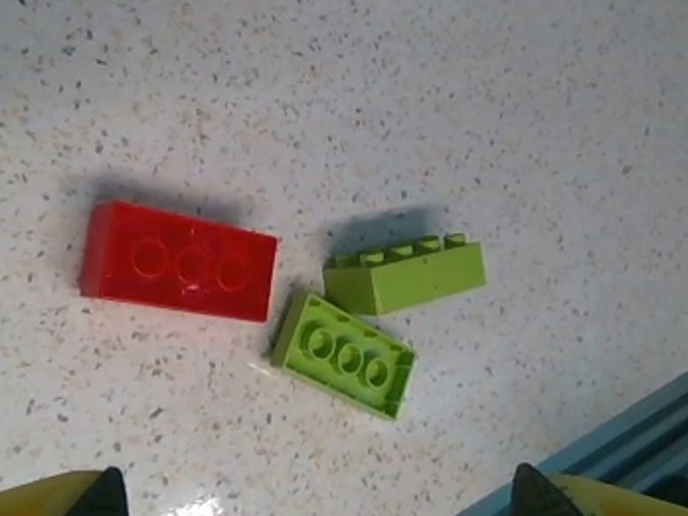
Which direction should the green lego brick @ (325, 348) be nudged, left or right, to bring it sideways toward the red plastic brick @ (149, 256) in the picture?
left

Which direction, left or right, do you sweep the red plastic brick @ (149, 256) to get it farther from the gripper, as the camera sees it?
left

